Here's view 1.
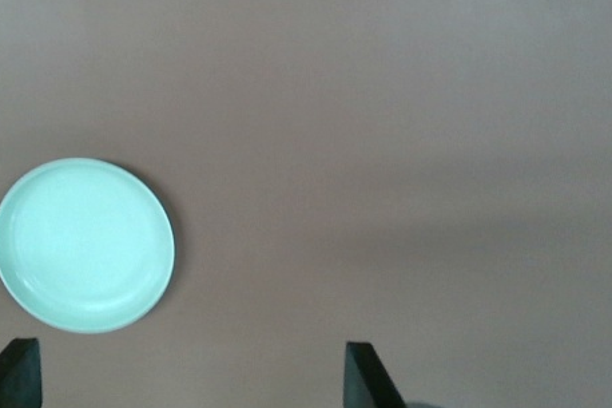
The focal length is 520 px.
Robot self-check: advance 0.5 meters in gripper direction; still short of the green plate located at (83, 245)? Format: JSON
{"result": false}

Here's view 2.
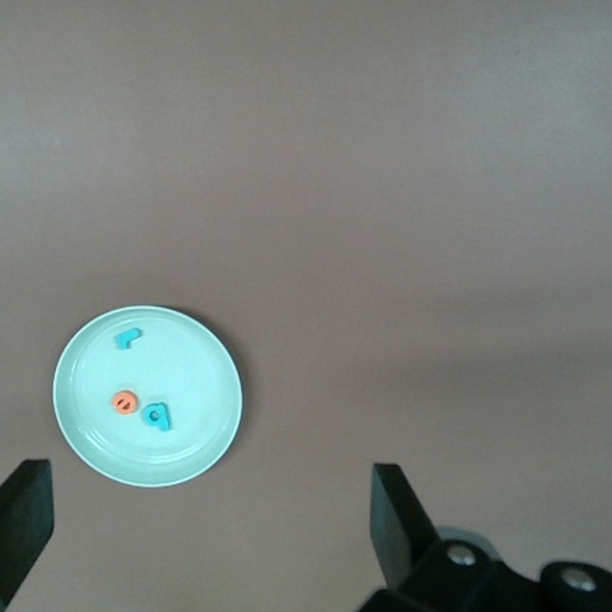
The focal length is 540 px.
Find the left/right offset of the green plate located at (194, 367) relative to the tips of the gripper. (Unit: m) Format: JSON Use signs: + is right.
{"right_m": -0.048}

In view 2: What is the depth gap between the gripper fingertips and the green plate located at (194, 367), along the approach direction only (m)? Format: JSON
{"result_m": 0.407}

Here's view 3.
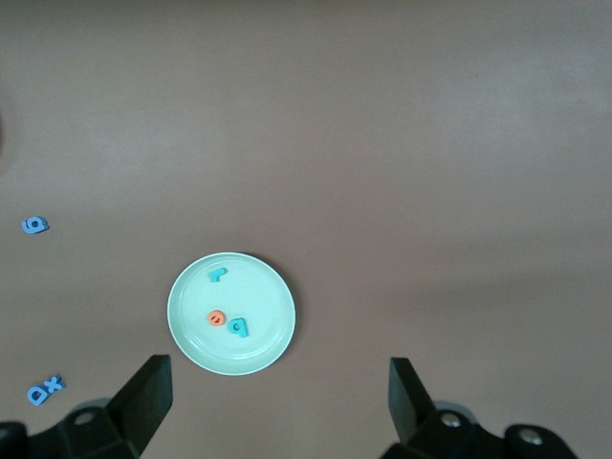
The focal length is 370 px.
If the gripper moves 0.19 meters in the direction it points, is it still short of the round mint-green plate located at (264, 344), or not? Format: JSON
{"result": true}

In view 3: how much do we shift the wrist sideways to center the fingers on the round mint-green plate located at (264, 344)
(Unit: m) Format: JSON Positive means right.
{"right_m": -0.055}

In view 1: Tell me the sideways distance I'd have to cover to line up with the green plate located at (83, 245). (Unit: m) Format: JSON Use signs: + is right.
{"right_m": -0.153}

